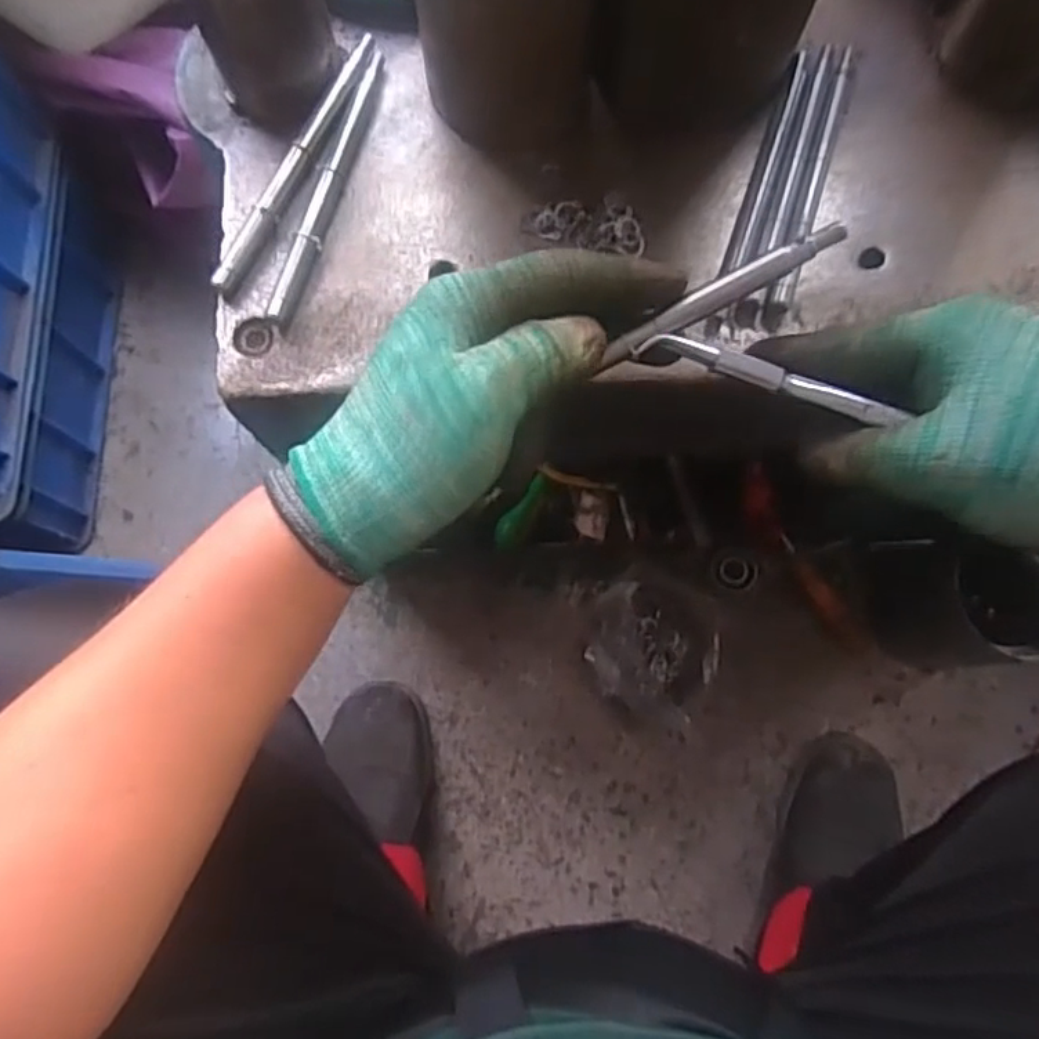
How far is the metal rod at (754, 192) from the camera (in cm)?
43.2
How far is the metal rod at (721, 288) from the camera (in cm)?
31.2
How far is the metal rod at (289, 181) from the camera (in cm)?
42.7
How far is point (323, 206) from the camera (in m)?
0.42
